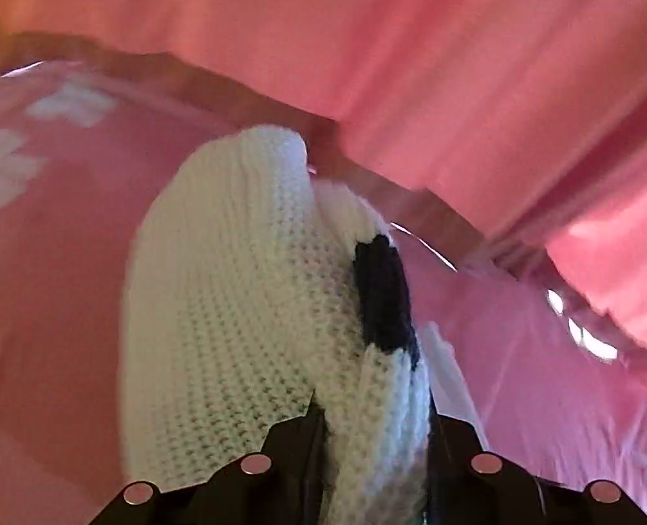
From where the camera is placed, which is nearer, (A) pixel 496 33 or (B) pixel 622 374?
(A) pixel 496 33

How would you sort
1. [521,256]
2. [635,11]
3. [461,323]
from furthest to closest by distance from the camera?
[521,256] > [461,323] > [635,11]

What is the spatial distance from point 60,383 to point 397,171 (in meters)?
0.406

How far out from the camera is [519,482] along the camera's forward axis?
0.208 ft

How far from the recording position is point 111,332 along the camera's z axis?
0.263m

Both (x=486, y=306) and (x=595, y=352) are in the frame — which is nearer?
(x=486, y=306)

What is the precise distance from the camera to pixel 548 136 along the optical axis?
1.389 ft

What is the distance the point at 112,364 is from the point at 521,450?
1.505ft

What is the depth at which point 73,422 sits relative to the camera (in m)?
0.207

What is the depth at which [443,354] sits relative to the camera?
1.246 feet

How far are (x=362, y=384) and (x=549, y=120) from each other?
0.464 m

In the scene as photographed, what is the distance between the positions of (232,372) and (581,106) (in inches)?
19.22

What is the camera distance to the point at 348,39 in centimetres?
39.8

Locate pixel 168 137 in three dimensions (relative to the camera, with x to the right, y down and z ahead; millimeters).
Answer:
(-183, -147, 428)

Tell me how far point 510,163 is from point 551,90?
0.368 feet

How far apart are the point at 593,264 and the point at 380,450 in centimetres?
73.9

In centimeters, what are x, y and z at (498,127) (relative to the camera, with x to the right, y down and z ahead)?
(21.1, -17.1, 43.9)

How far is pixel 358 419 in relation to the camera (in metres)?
0.087

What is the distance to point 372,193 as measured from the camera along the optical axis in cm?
47.9

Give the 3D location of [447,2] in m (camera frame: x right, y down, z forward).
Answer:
(0.119, -0.274, 0.335)

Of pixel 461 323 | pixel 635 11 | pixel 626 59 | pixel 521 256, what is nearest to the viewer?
pixel 635 11

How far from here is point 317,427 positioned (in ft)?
0.294
